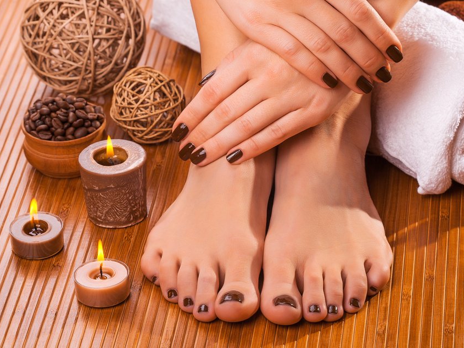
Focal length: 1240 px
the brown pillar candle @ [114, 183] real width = 5 centimetres
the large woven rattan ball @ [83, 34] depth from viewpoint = 104 centimetres
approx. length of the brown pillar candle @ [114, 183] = 7 centimetres
